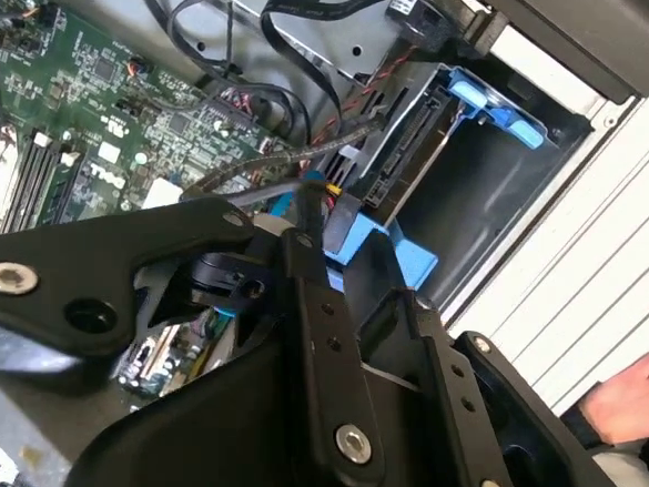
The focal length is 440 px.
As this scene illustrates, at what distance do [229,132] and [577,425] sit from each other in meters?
0.593

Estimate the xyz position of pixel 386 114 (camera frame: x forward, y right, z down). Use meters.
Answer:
(0.214, 0.030, -0.062)

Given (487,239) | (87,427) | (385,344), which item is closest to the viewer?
(87,427)

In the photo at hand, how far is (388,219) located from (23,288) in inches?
6.58

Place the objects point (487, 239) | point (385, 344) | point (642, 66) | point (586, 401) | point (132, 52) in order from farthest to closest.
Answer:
point (586, 401) > point (132, 52) > point (487, 239) > point (642, 66) > point (385, 344)

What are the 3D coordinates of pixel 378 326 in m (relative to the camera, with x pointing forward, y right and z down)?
(0.127, 0.016, 0.024)

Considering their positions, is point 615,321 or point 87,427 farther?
point 615,321

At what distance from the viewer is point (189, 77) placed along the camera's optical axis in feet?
1.032

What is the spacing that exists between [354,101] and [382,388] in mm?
197

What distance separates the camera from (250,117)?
31.6 centimetres

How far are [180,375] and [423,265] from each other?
0.283m

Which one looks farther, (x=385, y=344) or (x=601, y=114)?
(x=601, y=114)

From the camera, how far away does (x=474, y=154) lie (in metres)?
0.275

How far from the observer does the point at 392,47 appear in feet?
0.748

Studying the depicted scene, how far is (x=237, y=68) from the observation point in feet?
1.004

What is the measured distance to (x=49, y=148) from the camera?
0.312 meters

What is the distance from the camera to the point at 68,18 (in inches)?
11.56

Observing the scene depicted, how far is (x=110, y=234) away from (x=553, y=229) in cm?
37.6

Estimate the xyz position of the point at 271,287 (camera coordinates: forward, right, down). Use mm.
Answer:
(112, -14, 11)

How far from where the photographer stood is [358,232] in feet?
0.685

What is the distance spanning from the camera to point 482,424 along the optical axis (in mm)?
83

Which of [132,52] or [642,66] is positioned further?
[132,52]

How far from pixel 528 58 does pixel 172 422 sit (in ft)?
0.569
